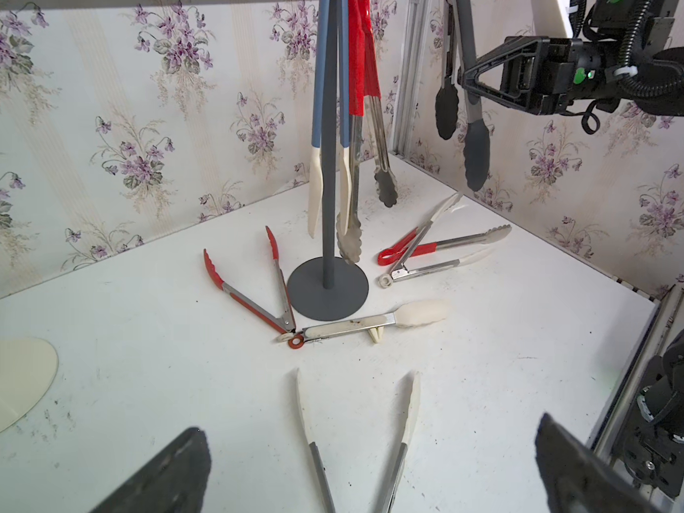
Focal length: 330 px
From where the picture was taken, the surface at (585, 136) is about 63.7 centimeters away.
From where the picture was taken, the surface at (279, 115) is about 74.4 centimeters away.
From where the picture was taken, the surface at (184, 390) is about 45.5 centimeters away.
From where the picture was taken, the surface at (219, 107) is about 66.0 centimeters away.
From where the picture was taken, the surface at (44, 18) is about 47.1 centimeters away.
From where the picture was taken, the surface at (58, 229) is about 59.1 centimeters away.
